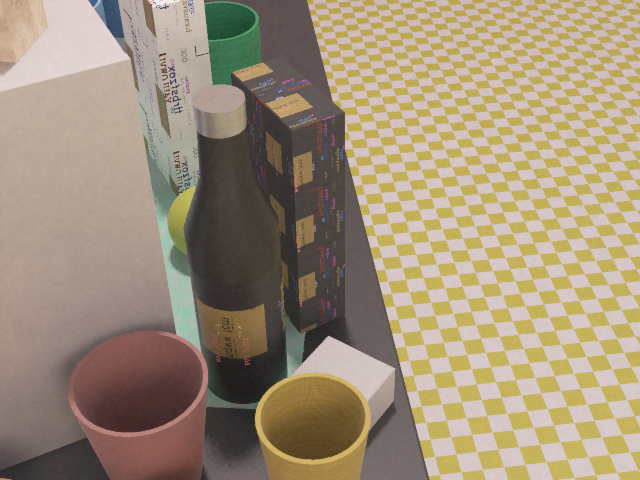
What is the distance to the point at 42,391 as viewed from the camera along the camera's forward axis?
1.966 ft

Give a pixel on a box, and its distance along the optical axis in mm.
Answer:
(300, 184), 622 mm

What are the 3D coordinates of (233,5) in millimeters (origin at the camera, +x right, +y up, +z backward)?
(-88, 237, -958)

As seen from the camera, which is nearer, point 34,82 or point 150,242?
point 34,82

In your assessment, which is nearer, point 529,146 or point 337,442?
point 337,442

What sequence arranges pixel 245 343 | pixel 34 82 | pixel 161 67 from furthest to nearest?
1. pixel 161 67
2. pixel 245 343
3. pixel 34 82

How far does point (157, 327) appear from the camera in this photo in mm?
612

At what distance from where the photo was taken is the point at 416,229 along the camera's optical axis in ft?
6.274

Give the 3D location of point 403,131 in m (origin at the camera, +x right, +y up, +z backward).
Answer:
(0.192, 0.250, -2.179)

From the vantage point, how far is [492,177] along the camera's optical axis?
6.693 ft

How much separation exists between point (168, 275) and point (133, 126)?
0.266 meters

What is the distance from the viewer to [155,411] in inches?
24.68

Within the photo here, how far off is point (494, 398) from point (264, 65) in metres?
1.054

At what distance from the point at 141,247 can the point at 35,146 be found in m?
0.099

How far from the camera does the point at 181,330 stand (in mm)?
718

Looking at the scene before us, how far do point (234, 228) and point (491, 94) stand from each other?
5.975 ft

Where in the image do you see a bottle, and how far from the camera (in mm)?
[234, 256], 573 mm

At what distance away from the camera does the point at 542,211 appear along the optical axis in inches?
76.74

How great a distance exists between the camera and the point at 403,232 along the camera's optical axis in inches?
75.04
